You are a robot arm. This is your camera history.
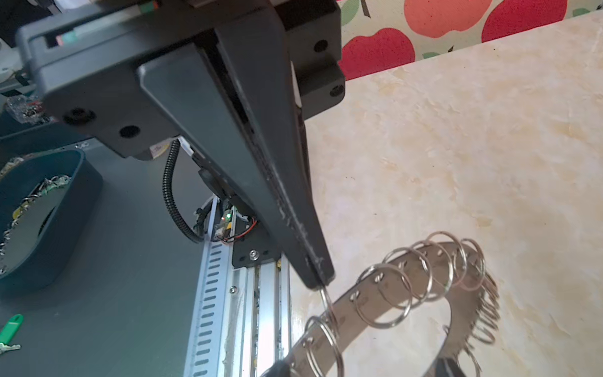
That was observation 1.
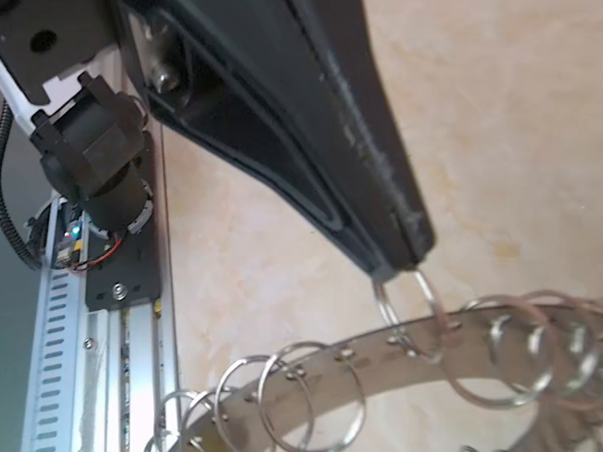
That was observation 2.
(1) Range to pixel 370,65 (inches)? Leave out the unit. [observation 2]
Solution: 3.8
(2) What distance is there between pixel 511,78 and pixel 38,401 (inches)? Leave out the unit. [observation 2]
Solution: 20.4
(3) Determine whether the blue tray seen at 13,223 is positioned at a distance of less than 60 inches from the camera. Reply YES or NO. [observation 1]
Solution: YES
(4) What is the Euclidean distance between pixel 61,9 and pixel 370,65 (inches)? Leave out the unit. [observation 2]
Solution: 2.5
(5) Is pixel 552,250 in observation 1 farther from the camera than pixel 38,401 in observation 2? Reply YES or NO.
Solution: NO
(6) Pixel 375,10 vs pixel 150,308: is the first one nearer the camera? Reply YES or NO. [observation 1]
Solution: NO
